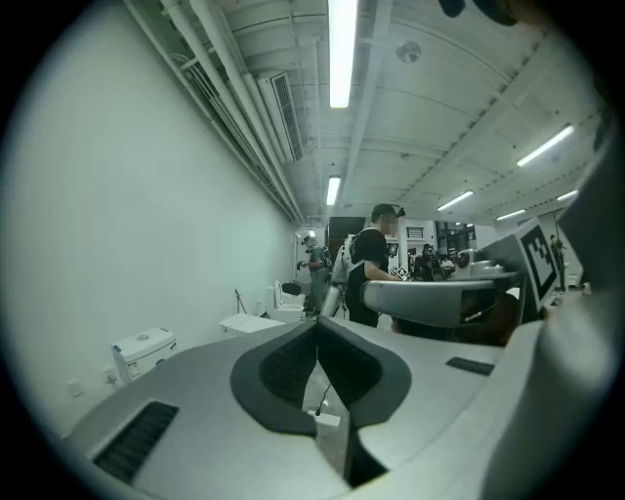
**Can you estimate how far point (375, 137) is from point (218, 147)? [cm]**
Best guess: 203.2 centimeters.

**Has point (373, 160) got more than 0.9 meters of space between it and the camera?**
yep

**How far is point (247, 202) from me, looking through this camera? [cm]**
207.9 centimeters.

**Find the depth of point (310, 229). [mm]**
4661 millimeters, roughly.

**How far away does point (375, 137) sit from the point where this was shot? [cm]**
Close to 171.6 centimeters.

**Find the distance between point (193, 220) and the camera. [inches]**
It's roughly 43.9 inches from the lens.

